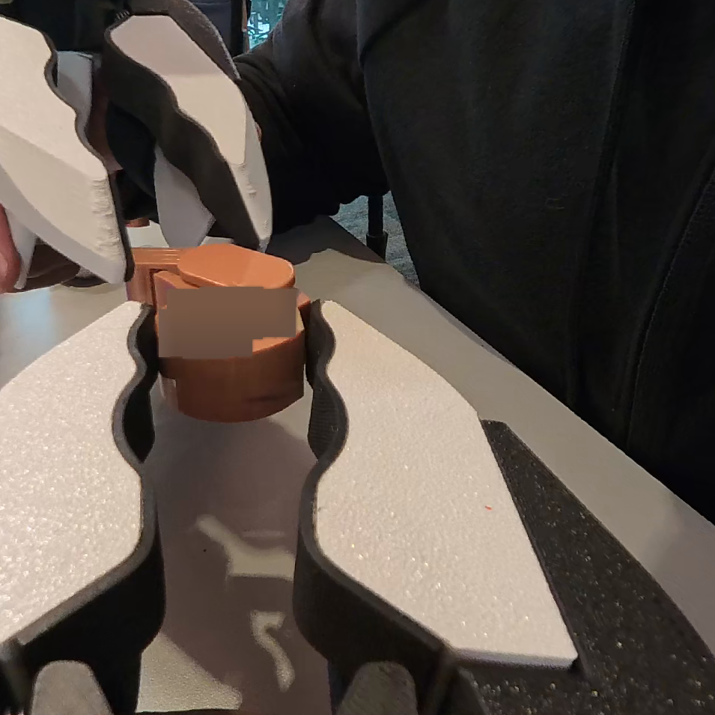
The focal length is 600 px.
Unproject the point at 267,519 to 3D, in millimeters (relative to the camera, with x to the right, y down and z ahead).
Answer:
(-37, 63, 232)

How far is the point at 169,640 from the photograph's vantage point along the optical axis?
0.614 ft

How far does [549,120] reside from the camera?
0.258 metres

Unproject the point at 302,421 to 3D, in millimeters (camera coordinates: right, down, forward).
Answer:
(-29, 29, 283)

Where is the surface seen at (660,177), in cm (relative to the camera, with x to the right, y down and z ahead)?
(9.7, -6.1, 23.0)

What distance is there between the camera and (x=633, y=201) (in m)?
0.240

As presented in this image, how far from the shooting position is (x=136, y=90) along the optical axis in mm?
163

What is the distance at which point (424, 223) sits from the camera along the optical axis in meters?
0.353

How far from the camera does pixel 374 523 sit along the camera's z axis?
0.078 m

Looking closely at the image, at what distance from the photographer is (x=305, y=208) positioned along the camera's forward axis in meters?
0.459

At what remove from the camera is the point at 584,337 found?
0.280 m

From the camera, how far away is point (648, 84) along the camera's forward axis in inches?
8.80
